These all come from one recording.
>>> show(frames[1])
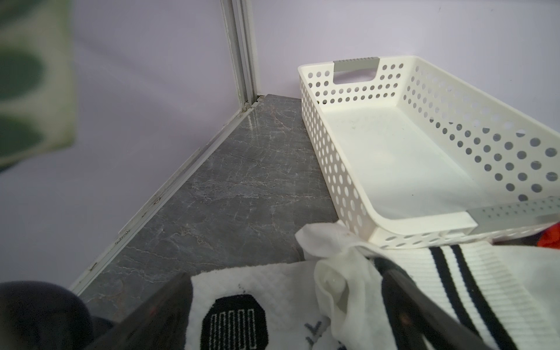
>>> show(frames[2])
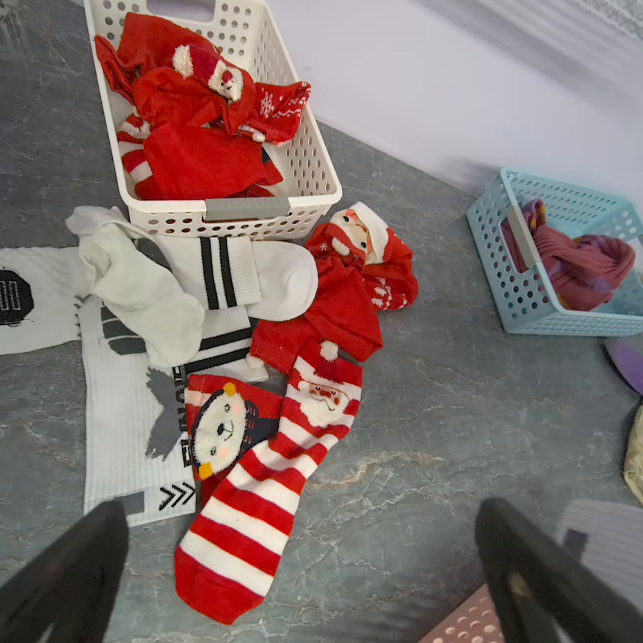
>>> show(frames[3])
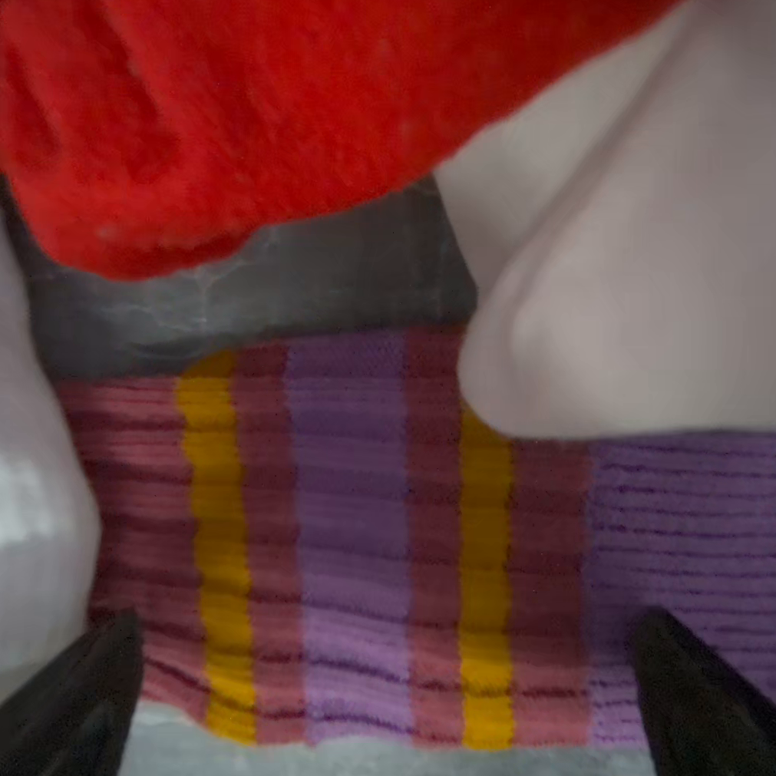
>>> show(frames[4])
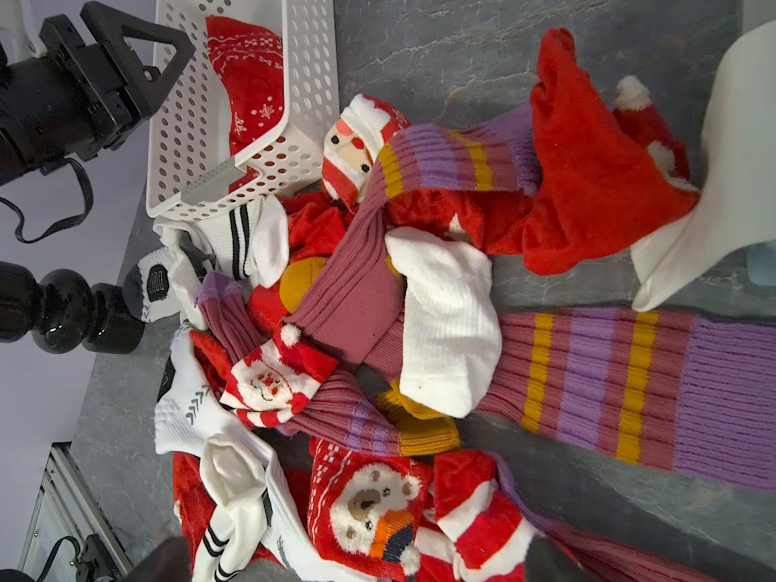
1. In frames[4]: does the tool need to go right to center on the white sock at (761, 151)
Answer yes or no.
yes
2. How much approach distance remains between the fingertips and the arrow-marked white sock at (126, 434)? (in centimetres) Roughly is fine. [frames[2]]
16 centimetres
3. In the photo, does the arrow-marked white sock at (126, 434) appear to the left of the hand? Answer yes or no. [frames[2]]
yes
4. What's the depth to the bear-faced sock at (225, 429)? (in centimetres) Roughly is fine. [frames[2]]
30 centimetres
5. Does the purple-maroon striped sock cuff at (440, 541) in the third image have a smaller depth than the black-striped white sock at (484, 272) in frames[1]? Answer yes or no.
yes
